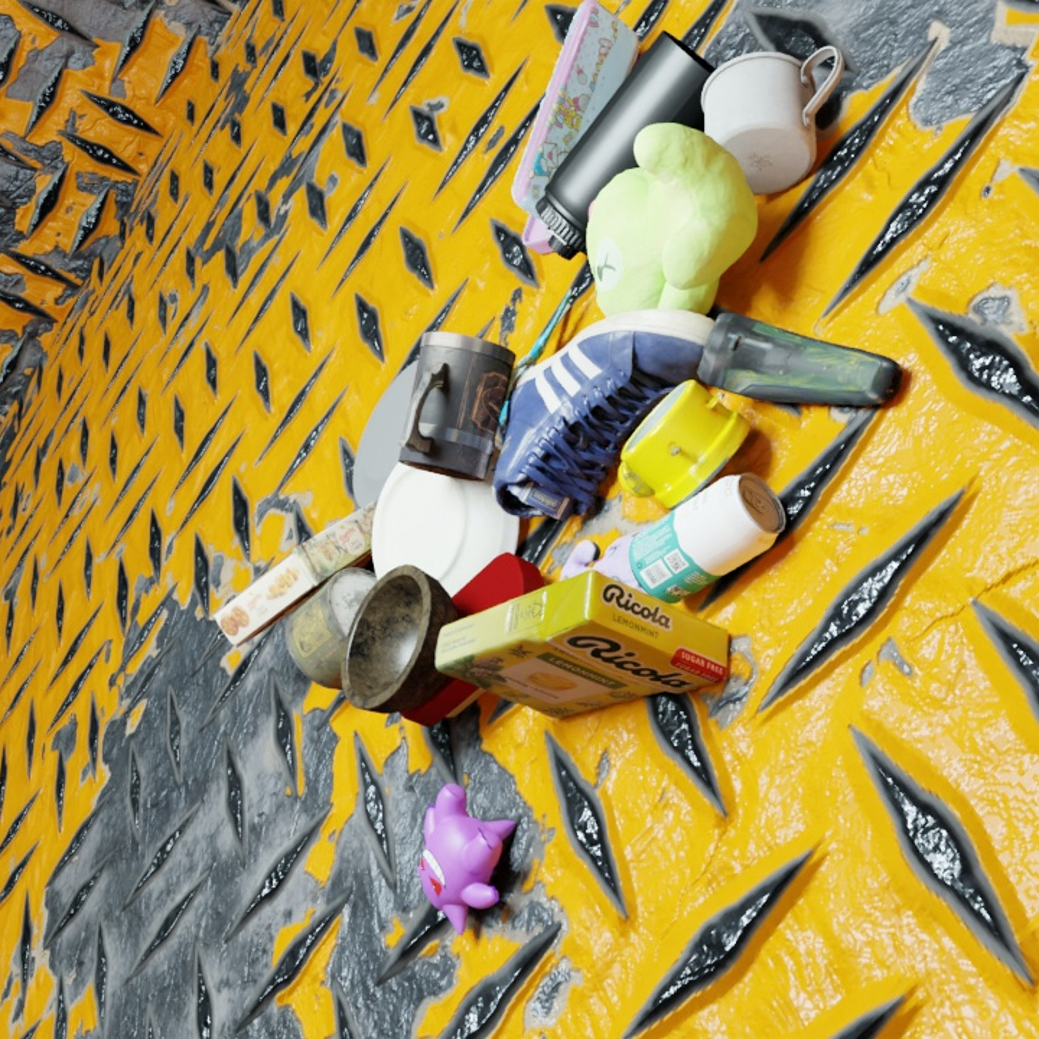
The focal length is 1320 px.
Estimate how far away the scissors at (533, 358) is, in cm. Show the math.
Edge pixels: (569, 293), (499, 417)
Actual size parallel to the image plane ≈ 12.7 cm
Size in the image = √((569 − 499)² + (417 − 293)²) = 142 px
Depth = focal length × actual size / size in the image = 1320 × 12.7 / 142 = 118.1 cm
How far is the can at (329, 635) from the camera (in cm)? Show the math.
Edge pixels: (353, 567), (315, 682)
Actual size parallel to the image plane ≈ 11.2 cm
Size in the image = √((353 − 315)² + (682 − 567)²) = 121 px
Depth = focal length × actual size / size in the image = 1320 × 11.2 / 121 = 122.2 cm
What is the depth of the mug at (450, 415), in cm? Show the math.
Edge pixels: (471, 336), (444, 474)
Actual size parallel to the image plane ≈ 11.5 cm
Size in the image = √((471 − 444)² + (474 − 336)²) = 141 px
Depth = focal length × actual size / size in the image = 1320 × 11.5 / 141 = 107.7 cm
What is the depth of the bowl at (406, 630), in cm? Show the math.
Edge pixels: (399, 566), (399, 711)
Actual size parallel to the image plane ≈ 11.6 cm
Size in the image = 711 − 566 = 145 px
Depth = focal length × actual size / size in the image = 1320 × 11.6 / 145 = 105.6 cm
